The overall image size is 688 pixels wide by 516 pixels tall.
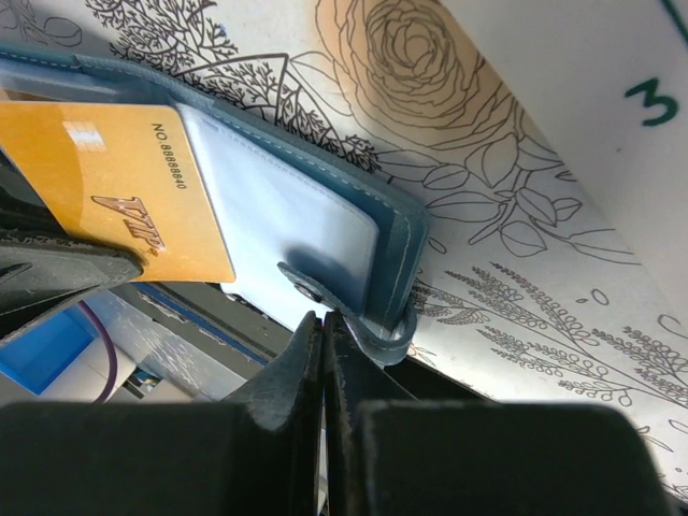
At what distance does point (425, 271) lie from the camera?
11.8cm

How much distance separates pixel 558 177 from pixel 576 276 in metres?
0.024

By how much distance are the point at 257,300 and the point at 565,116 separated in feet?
0.453

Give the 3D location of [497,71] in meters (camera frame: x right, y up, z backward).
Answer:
(0.022, 0.027, -0.069)

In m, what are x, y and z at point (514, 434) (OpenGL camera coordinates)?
(0.012, -0.012, -0.033)

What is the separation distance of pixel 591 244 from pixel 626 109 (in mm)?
28

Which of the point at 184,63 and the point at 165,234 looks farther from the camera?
the point at 165,234

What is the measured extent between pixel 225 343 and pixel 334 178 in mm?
192

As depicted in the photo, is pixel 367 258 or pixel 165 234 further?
pixel 165 234

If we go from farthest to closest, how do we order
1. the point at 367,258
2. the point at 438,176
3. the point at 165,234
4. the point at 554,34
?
the point at 165,234
the point at 367,258
the point at 438,176
the point at 554,34

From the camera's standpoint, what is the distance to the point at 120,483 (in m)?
0.030

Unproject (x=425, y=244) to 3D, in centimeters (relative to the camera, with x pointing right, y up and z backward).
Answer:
(1.9, 0.3, -11.0)

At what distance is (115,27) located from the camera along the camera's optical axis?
0.114 meters

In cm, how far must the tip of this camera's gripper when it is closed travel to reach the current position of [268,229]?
3.6

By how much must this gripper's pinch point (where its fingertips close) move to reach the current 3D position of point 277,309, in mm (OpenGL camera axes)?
(-19, 0, -30)

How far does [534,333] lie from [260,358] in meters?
0.176

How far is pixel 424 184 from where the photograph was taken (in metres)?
0.096

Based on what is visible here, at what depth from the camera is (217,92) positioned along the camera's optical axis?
0.364ft

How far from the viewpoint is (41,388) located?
0.662 meters

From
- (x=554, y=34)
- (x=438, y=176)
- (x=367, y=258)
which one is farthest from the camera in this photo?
(x=367, y=258)

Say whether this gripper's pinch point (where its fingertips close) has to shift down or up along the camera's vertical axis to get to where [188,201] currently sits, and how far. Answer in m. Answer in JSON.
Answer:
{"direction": "up", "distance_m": 0.037}

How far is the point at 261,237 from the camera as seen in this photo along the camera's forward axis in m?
0.140

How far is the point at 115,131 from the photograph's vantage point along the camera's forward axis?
120 millimetres

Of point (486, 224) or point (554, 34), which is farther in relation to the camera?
point (486, 224)

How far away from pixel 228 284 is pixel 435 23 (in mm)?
140

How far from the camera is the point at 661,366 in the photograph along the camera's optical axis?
0.319 ft

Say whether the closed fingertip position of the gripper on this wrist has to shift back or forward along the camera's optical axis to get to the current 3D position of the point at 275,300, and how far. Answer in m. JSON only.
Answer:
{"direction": "forward", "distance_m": 0.024}
